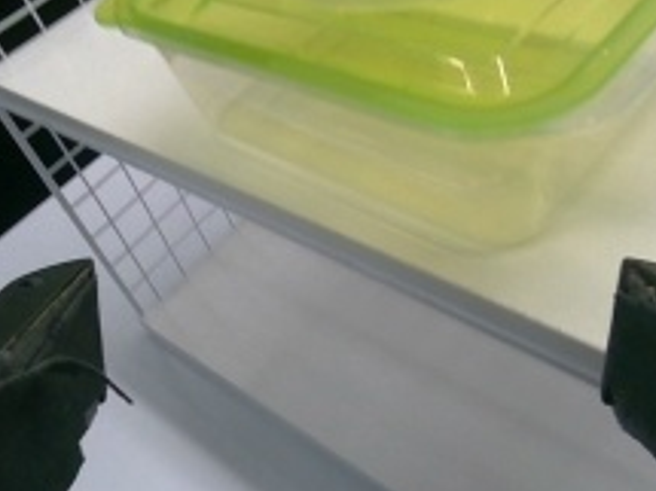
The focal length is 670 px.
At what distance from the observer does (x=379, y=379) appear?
36.3cm

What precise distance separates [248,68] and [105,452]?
306 millimetres

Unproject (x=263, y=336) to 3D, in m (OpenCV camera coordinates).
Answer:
(-0.039, 0.056, 0.402)

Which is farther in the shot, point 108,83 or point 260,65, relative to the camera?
point 108,83

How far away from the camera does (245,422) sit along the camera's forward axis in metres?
0.381

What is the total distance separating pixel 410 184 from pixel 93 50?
0.182 metres

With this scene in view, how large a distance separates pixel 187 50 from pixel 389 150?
62 millimetres

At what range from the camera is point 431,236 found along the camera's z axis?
17.2cm

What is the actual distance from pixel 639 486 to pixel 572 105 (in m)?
0.242

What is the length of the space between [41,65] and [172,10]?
0.134m

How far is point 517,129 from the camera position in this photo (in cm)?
12.0

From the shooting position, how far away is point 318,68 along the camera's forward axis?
0.479 feet

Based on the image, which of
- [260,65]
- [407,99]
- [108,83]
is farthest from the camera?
[108,83]

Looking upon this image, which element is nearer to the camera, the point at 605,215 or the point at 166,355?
the point at 605,215

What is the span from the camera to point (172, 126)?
23.6 centimetres

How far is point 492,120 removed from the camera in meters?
0.122

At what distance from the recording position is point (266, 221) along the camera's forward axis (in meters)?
0.203

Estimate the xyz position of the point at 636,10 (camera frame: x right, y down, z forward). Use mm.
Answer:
(60, -46, 133)

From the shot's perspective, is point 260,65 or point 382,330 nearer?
point 260,65

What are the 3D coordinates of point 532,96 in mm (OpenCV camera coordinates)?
(37, -27, 122)

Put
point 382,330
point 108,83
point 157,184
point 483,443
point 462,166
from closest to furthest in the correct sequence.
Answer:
point 462,166 < point 108,83 < point 483,443 < point 382,330 < point 157,184

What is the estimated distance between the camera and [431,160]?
18.4cm

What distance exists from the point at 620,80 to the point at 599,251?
0.153 feet
